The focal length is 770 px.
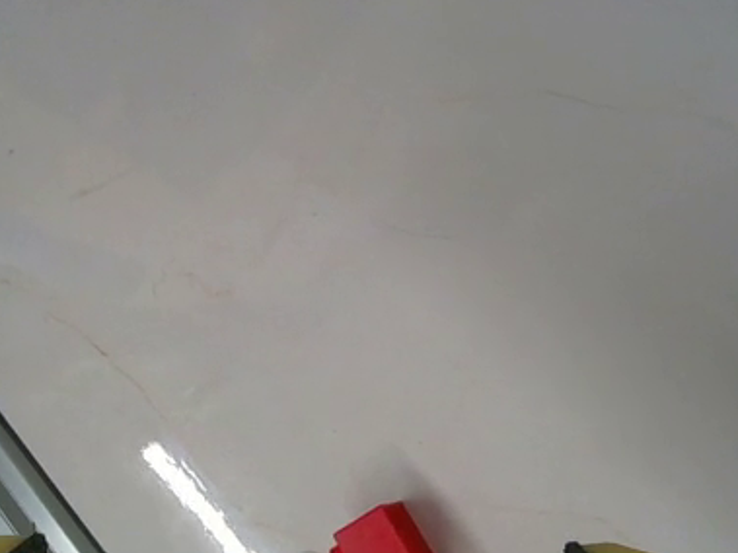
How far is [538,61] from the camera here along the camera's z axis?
0.981 ft

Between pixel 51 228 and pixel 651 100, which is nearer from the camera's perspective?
pixel 651 100

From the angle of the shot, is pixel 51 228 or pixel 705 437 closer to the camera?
pixel 705 437

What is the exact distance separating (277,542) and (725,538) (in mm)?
149

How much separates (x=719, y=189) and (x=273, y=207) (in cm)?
16.3

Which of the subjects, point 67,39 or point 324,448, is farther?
point 67,39

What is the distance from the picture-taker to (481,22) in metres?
0.309

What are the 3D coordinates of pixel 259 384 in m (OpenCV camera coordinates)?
(-0.043, 0.042, 0.296)

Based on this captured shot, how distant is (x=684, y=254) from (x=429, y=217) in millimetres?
89

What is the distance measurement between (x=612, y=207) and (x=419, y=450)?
0.360 feet

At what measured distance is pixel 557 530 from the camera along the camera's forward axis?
0.845ft

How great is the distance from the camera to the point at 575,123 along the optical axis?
290 millimetres

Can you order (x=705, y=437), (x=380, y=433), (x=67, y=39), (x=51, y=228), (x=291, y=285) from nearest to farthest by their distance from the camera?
(x=705, y=437) < (x=380, y=433) < (x=291, y=285) < (x=51, y=228) < (x=67, y=39)

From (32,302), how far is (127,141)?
0.278 ft

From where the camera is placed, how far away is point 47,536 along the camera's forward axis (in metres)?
0.305

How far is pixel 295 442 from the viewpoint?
287mm

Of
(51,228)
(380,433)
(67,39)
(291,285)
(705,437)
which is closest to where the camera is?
(705,437)

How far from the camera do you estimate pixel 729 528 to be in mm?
246

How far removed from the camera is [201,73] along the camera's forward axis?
337mm

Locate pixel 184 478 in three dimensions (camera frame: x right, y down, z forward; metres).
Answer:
(-0.073, 0.080, 0.294)

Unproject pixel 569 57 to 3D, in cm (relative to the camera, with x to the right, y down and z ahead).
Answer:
(7.4, -8.2, 29.6)

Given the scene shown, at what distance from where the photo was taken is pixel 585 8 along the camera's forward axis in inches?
11.79

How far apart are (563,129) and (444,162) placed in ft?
0.145
